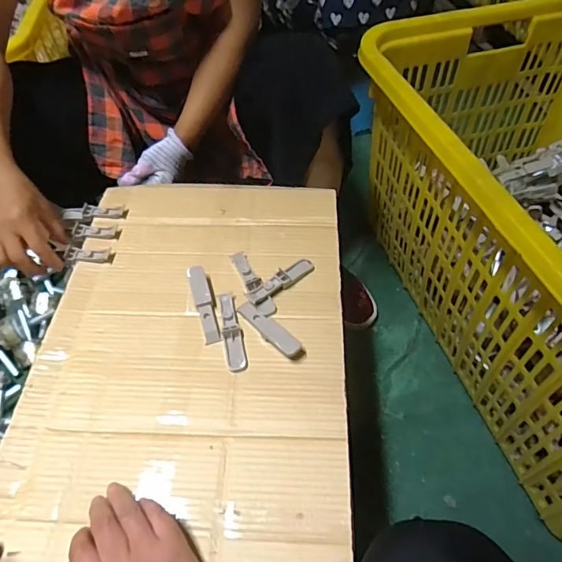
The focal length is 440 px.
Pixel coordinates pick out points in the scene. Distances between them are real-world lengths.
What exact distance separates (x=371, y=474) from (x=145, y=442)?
412mm

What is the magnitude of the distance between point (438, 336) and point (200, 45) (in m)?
0.657

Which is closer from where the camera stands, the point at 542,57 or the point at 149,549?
the point at 149,549

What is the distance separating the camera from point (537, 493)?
2.195 feet

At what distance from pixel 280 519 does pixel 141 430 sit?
164 millimetres

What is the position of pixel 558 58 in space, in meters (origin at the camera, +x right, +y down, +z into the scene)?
(0.560, -0.449, 0.896)

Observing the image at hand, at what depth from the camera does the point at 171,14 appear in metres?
0.630

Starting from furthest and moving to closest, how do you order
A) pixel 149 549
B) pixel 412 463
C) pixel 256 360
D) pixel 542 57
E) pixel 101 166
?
pixel 542 57 > pixel 101 166 > pixel 412 463 > pixel 256 360 > pixel 149 549

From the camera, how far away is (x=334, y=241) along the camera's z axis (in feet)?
1.985

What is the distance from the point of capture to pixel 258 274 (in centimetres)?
56.3

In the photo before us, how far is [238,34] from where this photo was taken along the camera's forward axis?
27.18 inches

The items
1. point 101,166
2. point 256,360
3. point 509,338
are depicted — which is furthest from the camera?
point 101,166

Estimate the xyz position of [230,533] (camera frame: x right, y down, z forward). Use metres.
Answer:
(-0.045, 0.226, 0.397)

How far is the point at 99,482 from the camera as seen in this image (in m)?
0.422

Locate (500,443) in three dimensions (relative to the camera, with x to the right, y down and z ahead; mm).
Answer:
(351, 260, 710)

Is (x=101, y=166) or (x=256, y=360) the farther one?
(x=101, y=166)

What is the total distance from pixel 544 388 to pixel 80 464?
53.6 cm

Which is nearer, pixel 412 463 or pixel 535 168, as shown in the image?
pixel 412 463

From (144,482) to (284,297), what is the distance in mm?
250

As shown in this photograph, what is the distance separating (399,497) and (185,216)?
1.730 feet

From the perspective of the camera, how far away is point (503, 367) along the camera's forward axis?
0.619 metres

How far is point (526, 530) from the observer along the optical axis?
25.39 inches

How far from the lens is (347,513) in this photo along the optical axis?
15.80 inches
